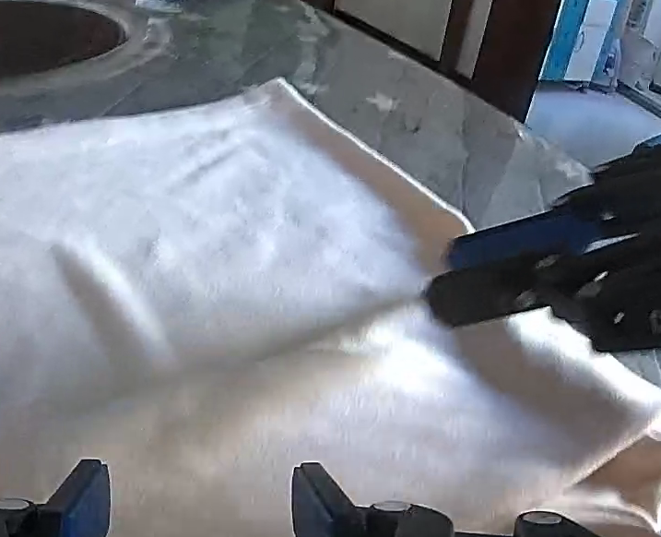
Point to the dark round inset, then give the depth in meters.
column 2, row 35, 0.481 meters
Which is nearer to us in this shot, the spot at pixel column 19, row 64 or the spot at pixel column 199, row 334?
the spot at pixel column 199, row 334
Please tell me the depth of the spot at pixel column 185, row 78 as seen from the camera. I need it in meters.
about 0.452 meters
